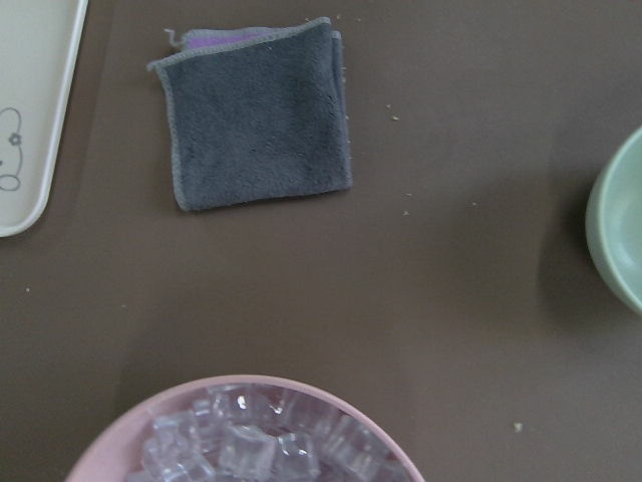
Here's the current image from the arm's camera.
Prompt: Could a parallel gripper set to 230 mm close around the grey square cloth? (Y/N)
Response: Y

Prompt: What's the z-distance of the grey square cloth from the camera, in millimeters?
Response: 330

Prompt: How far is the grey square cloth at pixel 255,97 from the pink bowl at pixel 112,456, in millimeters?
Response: 239

